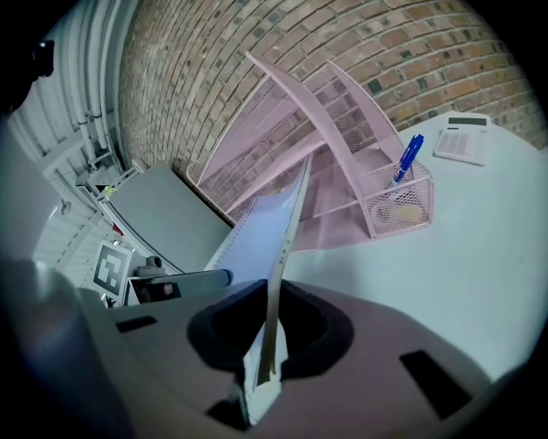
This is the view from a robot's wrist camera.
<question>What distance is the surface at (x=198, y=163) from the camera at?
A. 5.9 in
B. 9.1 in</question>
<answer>B</answer>
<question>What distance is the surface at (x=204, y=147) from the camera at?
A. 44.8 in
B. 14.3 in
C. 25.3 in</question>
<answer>C</answer>
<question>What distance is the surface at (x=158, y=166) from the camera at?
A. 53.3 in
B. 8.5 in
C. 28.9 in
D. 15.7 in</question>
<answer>C</answer>
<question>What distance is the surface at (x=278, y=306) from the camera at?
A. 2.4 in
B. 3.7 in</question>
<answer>B</answer>
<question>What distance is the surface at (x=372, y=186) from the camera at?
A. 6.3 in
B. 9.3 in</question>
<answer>A</answer>
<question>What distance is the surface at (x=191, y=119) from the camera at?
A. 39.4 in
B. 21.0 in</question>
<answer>B</answer>
